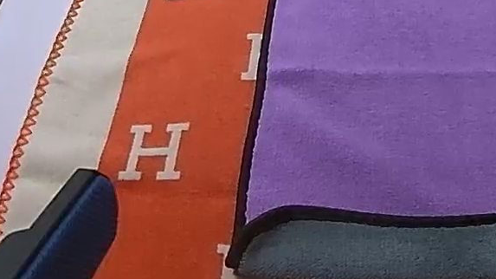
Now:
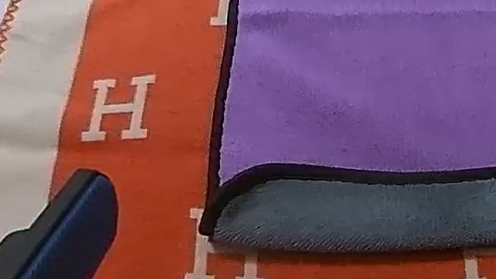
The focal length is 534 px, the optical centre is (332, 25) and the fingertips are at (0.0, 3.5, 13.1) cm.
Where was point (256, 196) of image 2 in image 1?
[279, 235]
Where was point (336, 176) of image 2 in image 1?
[352, 218]
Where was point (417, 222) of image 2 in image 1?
[426, 262]
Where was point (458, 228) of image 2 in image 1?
[465, 268]
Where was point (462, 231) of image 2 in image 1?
[469, 271]
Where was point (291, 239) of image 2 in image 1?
[308, 274]
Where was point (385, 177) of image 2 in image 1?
[397, 220]
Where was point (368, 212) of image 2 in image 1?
[380, 253]
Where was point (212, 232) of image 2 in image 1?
[237, 266]
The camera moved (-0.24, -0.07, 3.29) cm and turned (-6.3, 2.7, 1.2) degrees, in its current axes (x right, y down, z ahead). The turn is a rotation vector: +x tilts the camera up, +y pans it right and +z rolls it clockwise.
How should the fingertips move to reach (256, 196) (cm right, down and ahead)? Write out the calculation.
Same point in image 1: (279, 235)
Lens distortion: too large to triangulate
Depth ≈ 28.0 cm
Right of the camera ≈ -4.2 cm
Down from the camera ≈ 9.4 cm
Offset = (right, down, depth) − fingertips = (-4.2, 9.4, 28.0) − (0.0, 3.5, 13.1) = (-4.2, 5.9, 14.9) cm
If I closed now, would that point be between the fingertips? no
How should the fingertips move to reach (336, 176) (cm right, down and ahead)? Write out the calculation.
Same point in image 1: (352, 218)
Lens distortion: too large to triangulate
Depth ≈ 29.3 cm
Right of the camera ≈ 0.2 cm
Down from the camera ≈ 8.5 cm
Offset = (right, down, depth) − fingertips = (0.2, 8.5, 29.3) − (0.0, 3.5, 13.1) = (0.2, 5.0, 16.2) cm
If I closed now, would that point be between the fingertips? no
